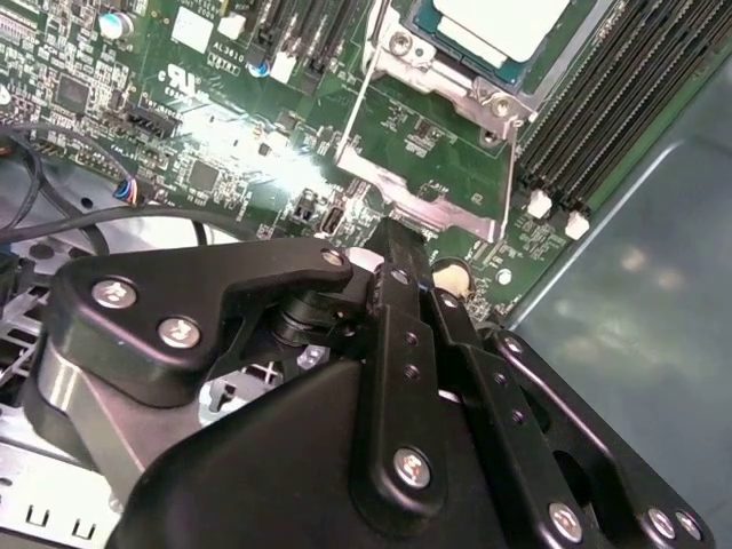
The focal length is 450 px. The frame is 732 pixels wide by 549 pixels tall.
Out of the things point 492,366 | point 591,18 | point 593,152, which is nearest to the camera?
point 492,366

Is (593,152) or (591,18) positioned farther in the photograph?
(593,152)

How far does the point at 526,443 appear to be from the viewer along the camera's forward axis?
0.079 metres

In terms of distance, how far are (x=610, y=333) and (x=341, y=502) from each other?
0.151 meters

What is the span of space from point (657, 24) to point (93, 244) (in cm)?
24.9

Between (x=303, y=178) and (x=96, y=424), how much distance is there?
150 mm

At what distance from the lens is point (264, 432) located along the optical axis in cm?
6.5

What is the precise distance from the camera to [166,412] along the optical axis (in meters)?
0.068

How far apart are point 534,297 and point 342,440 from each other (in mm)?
179

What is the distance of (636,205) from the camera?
0.622ft

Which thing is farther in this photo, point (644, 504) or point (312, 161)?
point (312, 161)

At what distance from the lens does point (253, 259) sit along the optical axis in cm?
9.7

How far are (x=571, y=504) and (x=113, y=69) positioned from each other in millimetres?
207

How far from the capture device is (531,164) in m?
0.193

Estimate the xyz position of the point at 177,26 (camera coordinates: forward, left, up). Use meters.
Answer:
(0.171, 0.071, 0.094)

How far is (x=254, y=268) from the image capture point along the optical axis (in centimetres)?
9.4

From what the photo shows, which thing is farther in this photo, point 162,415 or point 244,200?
point 244,200

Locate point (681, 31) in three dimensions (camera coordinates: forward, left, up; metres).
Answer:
(0.170, -0.120, 0.091)

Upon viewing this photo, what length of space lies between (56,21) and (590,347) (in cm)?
24.3

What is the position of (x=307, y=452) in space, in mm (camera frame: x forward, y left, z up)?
(65, 8, -26)

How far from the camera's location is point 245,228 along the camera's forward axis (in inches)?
7.94

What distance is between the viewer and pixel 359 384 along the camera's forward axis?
8.2 cm

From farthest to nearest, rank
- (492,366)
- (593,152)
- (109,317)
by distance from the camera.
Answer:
1. (593,152)
2. (492,366)
3. (109,317)
